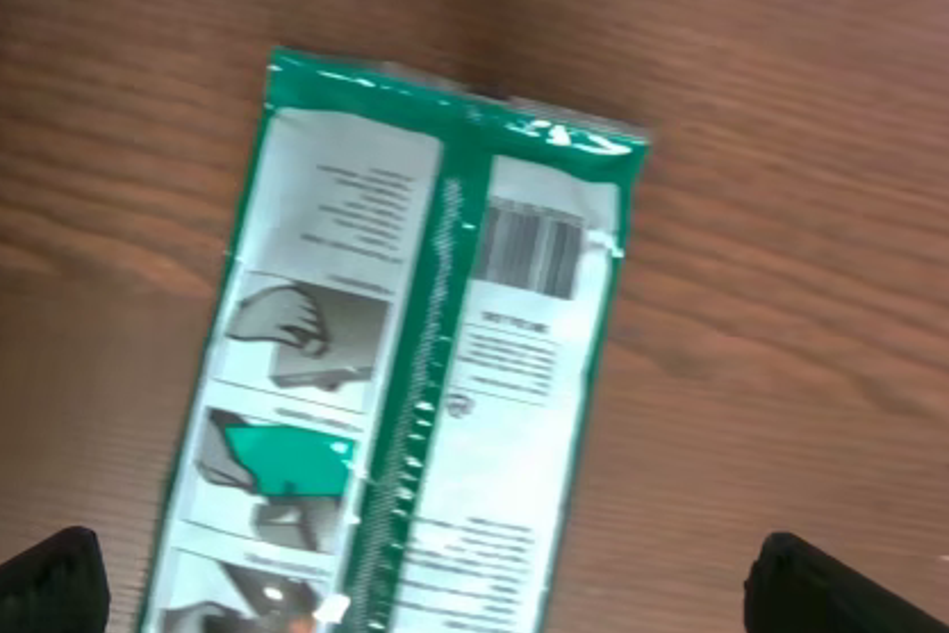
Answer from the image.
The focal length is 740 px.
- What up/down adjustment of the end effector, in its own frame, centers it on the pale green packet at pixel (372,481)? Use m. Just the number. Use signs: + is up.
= -0.088
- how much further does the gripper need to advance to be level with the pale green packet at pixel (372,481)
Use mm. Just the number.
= 126
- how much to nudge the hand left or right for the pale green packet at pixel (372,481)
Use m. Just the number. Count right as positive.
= -0.019
